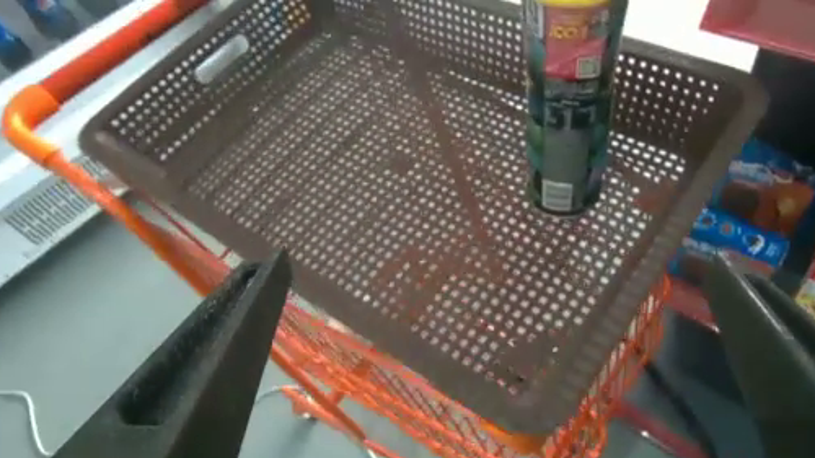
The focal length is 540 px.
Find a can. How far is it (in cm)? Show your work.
Pixel: (569, 98)
Opposite edges: (528, 107), (612, 107)
Apparent size = 612 - 528 = 84 px
Actual size ~ 6.0 cm
Depth = focal length * actual size / apparent size = 540 * 6.0 / 84 = 38.6 cm
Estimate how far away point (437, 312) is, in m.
0.47
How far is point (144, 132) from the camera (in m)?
0.56
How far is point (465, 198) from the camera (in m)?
0.52
